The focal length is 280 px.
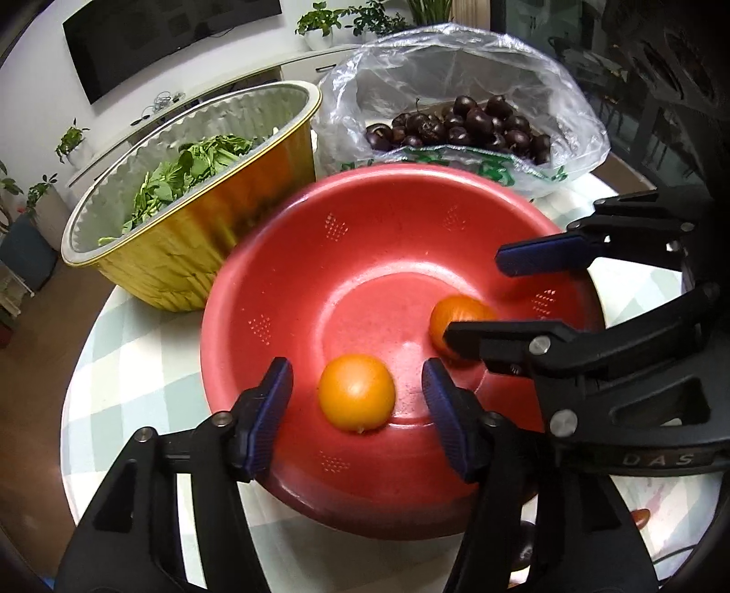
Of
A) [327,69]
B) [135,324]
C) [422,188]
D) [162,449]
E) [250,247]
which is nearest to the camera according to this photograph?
[162,449]

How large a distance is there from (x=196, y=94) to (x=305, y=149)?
64.34 inches

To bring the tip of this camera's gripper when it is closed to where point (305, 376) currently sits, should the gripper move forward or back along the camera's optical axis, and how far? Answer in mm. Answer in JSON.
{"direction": "forward", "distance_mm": 21}

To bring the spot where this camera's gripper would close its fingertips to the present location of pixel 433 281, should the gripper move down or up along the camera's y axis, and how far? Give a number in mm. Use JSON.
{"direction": "up", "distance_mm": 42}

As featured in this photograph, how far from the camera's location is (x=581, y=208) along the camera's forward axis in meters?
0.217

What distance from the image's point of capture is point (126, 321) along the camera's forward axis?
198 millimetres

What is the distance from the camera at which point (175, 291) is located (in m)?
0.169

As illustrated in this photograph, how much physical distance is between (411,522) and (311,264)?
150 millimetres

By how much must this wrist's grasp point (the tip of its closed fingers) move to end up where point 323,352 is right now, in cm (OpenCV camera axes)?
(-1.9, 0.1, 3.4)

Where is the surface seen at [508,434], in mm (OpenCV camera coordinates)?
(43, 40, 64)

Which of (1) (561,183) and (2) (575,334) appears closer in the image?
(2) (575,334)

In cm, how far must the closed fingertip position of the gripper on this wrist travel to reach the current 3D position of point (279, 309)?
5.8

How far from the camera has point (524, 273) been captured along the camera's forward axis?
0.127 meters

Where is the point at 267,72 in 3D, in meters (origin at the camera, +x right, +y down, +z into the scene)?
(-0.563, -1.397, 1.312)

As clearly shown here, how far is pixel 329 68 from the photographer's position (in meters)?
1.294

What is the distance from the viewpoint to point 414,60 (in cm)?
19.1

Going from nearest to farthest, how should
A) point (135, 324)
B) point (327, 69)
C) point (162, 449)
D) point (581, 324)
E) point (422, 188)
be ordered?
point (162, 449) < point (581, 324) < point (422, 188) < point (135, 324) < point (327, 69)

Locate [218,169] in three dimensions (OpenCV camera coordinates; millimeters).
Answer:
(-113, -101, 195)

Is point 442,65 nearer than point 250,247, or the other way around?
point 250,247

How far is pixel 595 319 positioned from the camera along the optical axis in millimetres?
98

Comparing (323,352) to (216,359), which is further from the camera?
(323,352)

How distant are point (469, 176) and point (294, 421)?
17.2 cm

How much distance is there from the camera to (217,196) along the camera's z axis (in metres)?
0.123

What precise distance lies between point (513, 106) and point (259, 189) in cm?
27.7

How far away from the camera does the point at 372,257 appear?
192 millimetres

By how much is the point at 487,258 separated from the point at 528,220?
3.9 cm

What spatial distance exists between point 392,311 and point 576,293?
0.363ft
